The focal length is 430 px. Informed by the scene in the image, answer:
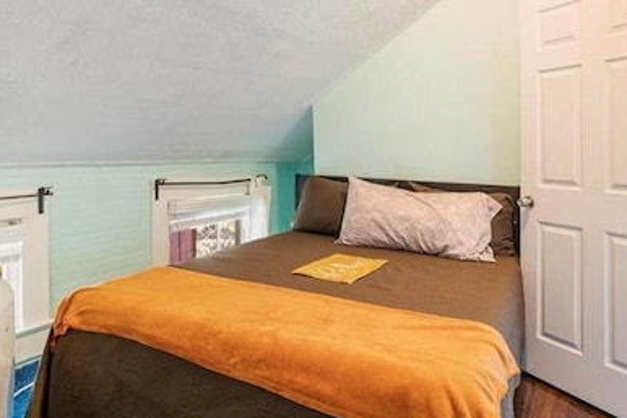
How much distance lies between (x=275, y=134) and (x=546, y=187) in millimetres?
1862

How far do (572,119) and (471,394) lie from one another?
1.53 meters

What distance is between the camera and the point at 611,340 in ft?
6.49

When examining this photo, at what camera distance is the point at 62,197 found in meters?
2.25

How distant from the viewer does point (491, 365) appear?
3.72 feet

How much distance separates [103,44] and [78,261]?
1.29m

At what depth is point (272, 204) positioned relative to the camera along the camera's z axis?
3800mm

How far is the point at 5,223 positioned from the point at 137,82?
95 cm

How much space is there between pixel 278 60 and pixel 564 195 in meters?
1.56

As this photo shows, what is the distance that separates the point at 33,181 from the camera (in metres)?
2.11

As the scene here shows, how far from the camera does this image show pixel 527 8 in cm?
213

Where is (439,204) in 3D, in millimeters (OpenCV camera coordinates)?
(636, -39, 2298)

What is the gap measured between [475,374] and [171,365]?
0.82m

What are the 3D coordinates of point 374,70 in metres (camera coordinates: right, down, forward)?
(0.40, -0.94, 2.87)

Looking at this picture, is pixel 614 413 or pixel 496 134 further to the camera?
pixel 496 134

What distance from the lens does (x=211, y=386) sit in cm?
123

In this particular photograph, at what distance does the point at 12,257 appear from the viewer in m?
2.08

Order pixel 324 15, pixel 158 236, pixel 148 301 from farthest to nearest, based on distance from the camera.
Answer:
pixel 158 236, pixel 324 15, pixel 148 301

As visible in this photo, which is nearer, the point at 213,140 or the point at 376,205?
the point at 376,205

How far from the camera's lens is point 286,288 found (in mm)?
1644

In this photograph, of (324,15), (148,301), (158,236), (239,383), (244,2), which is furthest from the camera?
(158,236)

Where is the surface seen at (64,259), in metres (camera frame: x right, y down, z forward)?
(-1.35, 0.26, 2.28)

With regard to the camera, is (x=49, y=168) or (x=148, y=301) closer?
(x=148, y=301)
